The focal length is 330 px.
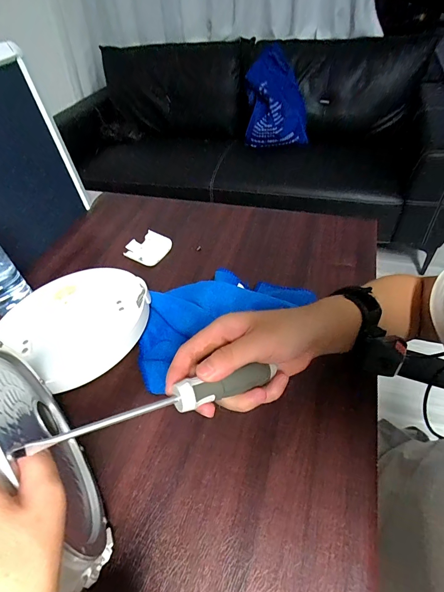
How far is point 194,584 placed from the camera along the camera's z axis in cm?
28.1

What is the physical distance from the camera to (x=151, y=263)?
0.576 meters

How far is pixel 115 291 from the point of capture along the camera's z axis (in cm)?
47.3

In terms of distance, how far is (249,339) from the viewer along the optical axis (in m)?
0.245

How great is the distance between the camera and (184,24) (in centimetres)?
176.8

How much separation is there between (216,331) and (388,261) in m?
1.619

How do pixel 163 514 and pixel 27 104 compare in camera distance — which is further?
pixel 27 104

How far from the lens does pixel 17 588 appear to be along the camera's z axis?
0.450 feet

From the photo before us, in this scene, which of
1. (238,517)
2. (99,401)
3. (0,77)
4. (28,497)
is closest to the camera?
(28,497)

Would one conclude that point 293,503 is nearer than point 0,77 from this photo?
Yes

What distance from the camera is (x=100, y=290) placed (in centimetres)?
47.6

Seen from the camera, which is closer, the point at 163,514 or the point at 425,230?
the point at 163,514

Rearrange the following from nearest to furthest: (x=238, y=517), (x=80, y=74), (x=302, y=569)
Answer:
1. (x=302, y=569)
2. (x=238, y=517)
3. (x=80, y=74)

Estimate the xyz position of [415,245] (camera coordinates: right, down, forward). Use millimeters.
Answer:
(909, -235, 1527)

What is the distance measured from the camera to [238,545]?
298 mm

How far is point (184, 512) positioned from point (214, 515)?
0.097 feet

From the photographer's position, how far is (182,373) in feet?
0.844

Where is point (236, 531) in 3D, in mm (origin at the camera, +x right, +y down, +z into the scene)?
(14, 221, 305)

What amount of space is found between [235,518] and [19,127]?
2.282 feet

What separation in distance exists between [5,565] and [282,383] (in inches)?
7.73

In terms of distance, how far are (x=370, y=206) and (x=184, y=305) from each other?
119.7 cm

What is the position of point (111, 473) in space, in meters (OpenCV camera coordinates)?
(-0.119, 0.191, 0.349)

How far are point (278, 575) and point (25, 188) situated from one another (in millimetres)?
715
